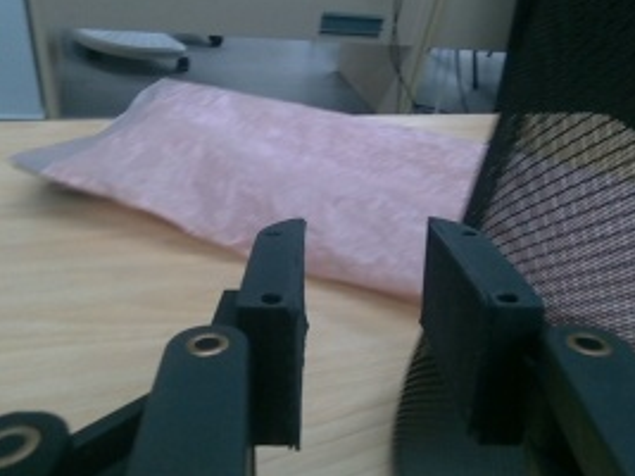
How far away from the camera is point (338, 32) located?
1.596 m

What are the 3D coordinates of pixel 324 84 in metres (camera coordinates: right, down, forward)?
(0.028, -0.626, 2.102)

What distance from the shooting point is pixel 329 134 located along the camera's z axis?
0.524 meters

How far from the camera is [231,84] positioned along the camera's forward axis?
6.383 ft

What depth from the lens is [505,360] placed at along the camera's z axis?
0.079m

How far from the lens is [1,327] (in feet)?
0.919

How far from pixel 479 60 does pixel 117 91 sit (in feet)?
4.866

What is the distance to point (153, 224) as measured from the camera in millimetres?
369

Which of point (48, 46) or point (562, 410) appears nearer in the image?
point (562, 410)

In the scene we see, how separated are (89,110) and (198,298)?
1544 mm

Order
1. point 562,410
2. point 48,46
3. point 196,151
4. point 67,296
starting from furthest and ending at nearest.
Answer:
point 48,46 → point 196,151 → point 67,296 → point 562,410

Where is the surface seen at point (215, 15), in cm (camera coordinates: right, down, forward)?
(-29.1, -63.2, 145.3)

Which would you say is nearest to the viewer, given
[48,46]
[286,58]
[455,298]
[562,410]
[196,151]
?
[562,410]

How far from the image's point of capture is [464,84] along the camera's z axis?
215.5cm

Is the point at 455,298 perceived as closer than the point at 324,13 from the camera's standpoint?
Yes

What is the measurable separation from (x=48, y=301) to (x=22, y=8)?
1279mm

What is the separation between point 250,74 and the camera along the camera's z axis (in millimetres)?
2038

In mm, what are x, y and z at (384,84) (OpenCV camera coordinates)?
(243, -563, 1891)

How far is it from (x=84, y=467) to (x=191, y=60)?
217.0 cm

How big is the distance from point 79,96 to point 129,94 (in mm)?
161

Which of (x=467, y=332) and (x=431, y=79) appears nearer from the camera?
(x=467, y=332)

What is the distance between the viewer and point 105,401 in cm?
25.9

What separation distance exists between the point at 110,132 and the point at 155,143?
43 mm
